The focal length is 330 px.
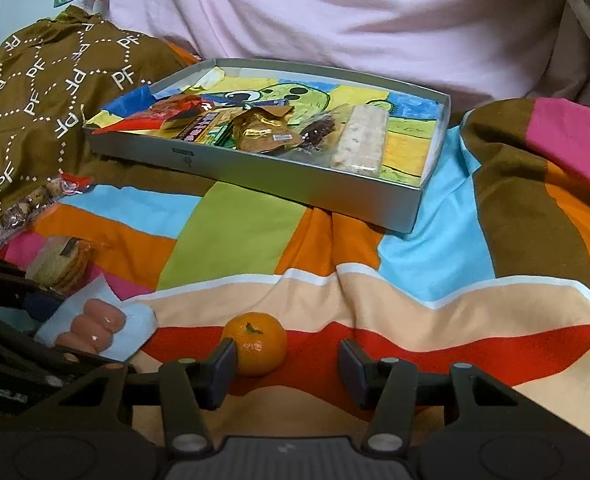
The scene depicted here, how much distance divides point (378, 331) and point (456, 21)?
0.433 m

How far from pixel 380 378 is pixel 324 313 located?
0.096m

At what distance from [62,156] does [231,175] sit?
8.79 inches

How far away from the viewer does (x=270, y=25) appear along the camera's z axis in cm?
39.9

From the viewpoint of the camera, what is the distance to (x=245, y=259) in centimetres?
21.3

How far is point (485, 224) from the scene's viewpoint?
20.4 cm

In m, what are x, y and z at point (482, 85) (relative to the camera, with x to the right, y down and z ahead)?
(0.237, -0.201, 0.342)

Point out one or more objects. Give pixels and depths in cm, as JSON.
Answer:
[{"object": "pale puffed bar", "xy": [361, 138], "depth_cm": 24.1}]

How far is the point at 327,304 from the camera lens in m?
0.191

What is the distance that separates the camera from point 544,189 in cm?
19.6

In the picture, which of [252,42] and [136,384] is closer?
[136,384]

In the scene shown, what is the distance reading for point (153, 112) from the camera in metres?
0.278

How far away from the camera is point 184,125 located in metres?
0.307

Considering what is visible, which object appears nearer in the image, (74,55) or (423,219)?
(423,219)

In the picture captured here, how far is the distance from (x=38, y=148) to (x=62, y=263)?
7.32 inches

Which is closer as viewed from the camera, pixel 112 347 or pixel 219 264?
pixel 112 347

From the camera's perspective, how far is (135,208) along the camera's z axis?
243mm

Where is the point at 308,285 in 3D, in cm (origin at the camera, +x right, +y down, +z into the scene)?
(0.8, 2.7, 19.9)
